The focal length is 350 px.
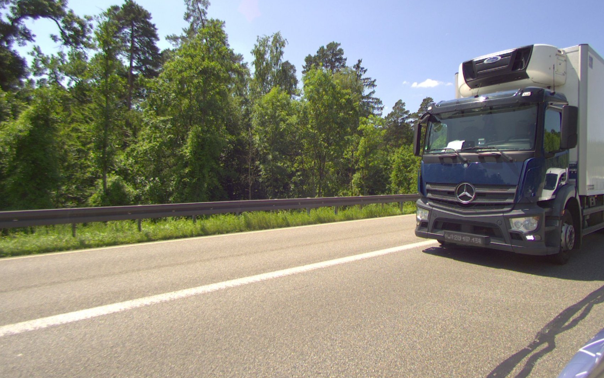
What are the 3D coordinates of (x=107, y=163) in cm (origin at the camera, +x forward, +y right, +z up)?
(1736, -952, 122)

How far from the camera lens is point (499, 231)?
19.4 feet

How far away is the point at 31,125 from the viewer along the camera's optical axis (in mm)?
16321

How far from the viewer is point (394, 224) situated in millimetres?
10948

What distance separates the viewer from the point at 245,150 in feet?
101

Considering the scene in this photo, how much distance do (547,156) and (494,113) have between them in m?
1.93

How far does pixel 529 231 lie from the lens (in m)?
5.50

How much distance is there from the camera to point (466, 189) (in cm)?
623

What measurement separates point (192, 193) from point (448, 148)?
15.4m

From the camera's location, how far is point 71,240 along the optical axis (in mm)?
7510

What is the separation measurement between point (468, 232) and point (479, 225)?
28 centimetres

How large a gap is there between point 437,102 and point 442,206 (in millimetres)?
1984

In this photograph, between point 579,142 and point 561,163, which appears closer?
point 561,163

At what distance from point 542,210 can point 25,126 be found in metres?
19.2

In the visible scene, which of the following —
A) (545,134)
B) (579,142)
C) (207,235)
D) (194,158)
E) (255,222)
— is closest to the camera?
(545,134)

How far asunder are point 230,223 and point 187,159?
10.8 metres

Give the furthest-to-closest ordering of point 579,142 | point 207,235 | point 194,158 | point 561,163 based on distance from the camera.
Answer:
point 194,158, point 207,235, point 579,142, point 561,163

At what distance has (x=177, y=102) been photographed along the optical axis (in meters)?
23.1

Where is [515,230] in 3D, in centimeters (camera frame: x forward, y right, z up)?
(567, 346, -63)

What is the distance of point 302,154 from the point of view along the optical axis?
27.3m

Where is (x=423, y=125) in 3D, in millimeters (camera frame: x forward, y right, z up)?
(7506, 2616, 1324)

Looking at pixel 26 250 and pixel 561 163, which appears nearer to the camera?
pixel 561 163

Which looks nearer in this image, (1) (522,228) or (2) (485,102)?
(1) (522,228)
